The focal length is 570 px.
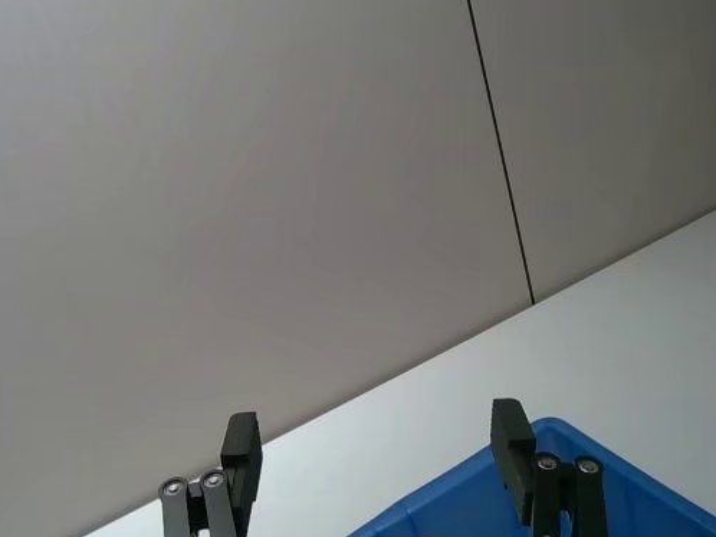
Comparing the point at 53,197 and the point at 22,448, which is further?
the point at 22,448

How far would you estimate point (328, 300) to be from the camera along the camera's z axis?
58.1cm

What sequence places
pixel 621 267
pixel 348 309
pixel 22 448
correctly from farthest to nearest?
pixel 621 267 > pixel 348 309 > pixel 22 448

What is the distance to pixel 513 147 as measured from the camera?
2.074ft

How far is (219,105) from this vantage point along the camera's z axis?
1.623 feet

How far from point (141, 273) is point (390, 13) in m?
0.342

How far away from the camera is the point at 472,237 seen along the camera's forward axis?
2.089 ft

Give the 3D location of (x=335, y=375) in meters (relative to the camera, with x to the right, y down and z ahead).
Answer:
(-0.024, 0.112, 0.604)

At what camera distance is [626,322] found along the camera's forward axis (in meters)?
0.604

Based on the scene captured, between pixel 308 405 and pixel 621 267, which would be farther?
pixel 621 267

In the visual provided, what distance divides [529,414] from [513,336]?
0.138 meters

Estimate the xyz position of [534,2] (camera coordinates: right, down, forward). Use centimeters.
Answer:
(19.1, -29.0, 60.1)

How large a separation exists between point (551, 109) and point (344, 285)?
31.2cm

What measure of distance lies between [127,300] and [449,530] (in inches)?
12.72

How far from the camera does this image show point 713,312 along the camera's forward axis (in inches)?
22.65

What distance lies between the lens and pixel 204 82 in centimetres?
48.6

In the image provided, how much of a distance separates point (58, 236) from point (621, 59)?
0.636 metres

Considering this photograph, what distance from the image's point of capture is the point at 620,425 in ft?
1.551

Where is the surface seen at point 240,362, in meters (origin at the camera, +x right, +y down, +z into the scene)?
(-0.114, 0.091, 0.556)

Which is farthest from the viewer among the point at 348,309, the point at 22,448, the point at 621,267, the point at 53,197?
the point at 621,267

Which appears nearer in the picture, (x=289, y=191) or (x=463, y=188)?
(x=289, y=191)

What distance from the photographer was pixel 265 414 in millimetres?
579

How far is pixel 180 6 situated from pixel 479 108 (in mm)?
319
